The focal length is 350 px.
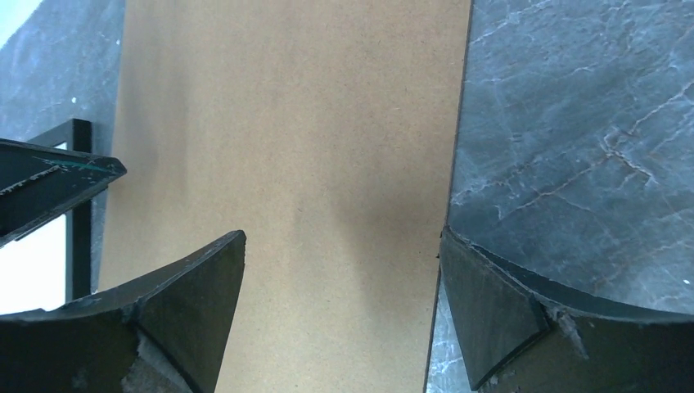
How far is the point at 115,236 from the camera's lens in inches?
12.06

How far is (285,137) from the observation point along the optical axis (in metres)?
0.205

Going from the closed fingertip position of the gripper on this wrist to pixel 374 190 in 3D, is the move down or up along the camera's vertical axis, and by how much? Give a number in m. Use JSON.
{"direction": "up", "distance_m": 0.020}

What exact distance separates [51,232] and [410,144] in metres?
0.416

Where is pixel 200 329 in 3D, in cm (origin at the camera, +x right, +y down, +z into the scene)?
(-4.2, 3.8, 10.1)

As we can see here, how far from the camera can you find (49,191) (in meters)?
0.213

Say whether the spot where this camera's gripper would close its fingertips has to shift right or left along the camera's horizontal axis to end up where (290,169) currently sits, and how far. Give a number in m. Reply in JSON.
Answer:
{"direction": "left", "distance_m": 0.030}

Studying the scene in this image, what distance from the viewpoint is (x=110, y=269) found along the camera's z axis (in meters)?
0.309

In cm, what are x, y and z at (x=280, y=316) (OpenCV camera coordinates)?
(-3.7, 6.7, 20.0)

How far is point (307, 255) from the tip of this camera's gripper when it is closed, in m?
0.049

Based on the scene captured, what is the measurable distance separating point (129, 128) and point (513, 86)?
0.984ft

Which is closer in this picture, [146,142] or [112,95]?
[146,142]

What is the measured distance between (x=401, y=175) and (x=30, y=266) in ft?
1.550

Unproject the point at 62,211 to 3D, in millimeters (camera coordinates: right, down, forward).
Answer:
(-174, 9, 216)

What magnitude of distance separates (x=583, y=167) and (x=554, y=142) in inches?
0.53

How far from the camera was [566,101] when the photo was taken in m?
0.131

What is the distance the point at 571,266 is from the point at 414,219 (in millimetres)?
63

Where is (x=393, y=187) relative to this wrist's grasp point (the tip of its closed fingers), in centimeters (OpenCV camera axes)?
(2.4, -2.2, 1.8)

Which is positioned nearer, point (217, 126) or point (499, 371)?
point (499, 371)

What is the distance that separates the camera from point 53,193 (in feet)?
0.705

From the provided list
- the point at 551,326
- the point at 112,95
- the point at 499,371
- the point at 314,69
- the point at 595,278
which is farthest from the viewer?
the point at 112,95

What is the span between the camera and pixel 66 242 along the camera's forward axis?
332mm

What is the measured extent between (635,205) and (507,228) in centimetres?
4.1

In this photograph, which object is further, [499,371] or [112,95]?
[112,95]

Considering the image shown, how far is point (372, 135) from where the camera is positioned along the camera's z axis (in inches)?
6.87

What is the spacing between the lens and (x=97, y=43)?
1.125 ft

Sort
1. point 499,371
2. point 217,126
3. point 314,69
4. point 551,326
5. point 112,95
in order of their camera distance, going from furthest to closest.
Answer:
point 112,95
point 217,126
point 314,69
point 499,371
point 551,326
